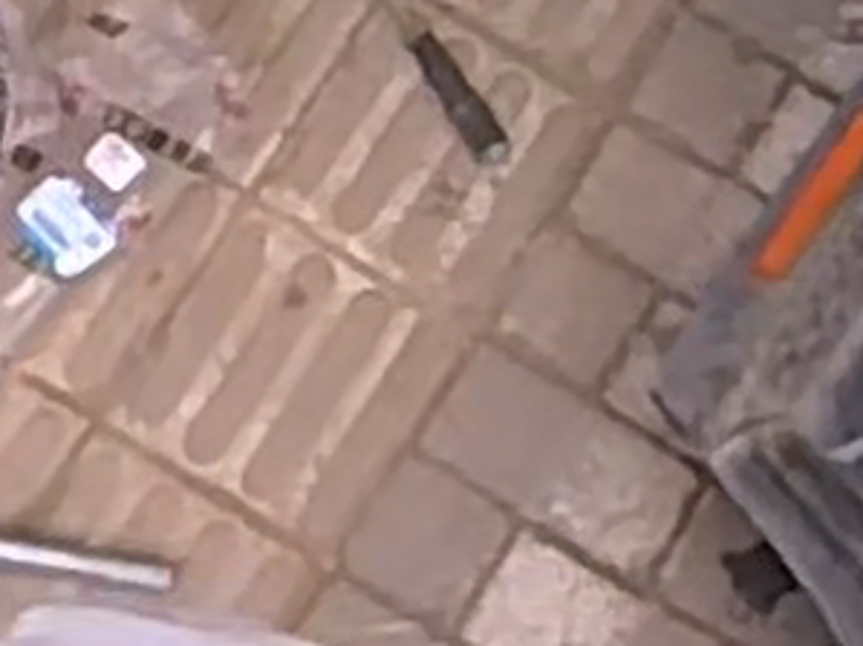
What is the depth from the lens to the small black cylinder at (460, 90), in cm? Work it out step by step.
Edge pixels: (415, 31), (500, 163)
Real span across the view ≈ 11.6 cm
Span in the image = √((500 - 415)² + (163 - 31)²) = 157 px
Focal length ≈ 2160 px
Distance = focal length · real span / span in the image = 2160 · 11.6 / 157 = 159.6 cm
